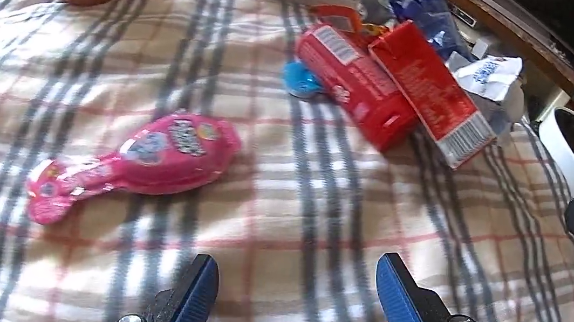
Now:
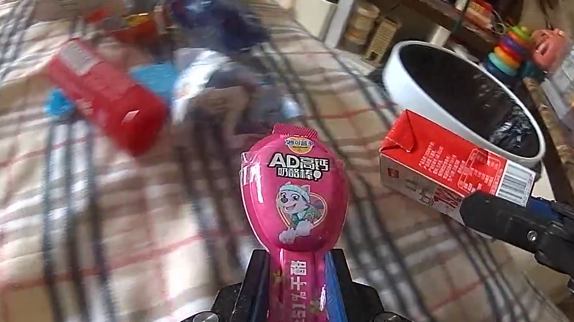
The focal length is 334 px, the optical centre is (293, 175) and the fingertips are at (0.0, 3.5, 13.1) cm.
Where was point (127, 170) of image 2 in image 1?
[378, 162]
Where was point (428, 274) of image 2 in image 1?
[566, 306]
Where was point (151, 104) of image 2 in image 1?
[412, 112]
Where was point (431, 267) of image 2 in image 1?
[569, 301]
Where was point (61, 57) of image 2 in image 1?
[316, 40]
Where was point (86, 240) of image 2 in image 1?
[345, 216]
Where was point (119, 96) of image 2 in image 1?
[382, 96]
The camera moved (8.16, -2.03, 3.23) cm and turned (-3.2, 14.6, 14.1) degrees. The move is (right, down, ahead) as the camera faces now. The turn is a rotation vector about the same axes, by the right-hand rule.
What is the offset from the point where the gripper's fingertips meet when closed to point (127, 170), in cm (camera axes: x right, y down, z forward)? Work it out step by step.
Match in image 1: (378, 162)
Lens distortion: too large to triangulate
Depth ~ 15.7 cm
Right of the camera ~ -8.6 cm
Down from the camera ~ -0.3 cm
Offset = (right, down, depth) - fingertips = (-8.6, -0.3, 15.7) - (0.0, 3.5, 13.1) = (-8.6, -3.8, 2.6) cm
Would the fingertips close on that exact spot? no
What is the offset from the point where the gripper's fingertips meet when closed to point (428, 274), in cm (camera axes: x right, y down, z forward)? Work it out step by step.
Match in image 1: (566, 306)
Lens distortion: too large to triangulate
Depth ~ 17.8 cm
Right of the camera ~ 7.9 cm
Down from the camera ~ 5.8 cm
Offset = (right, down, depth) - fingertips = (7.9, 5.8, 17.8) - (0.0, 3.5, 13.1) = (7.9, 2.3, 4.7) cm
Would the fingertips close on that exact spot? no
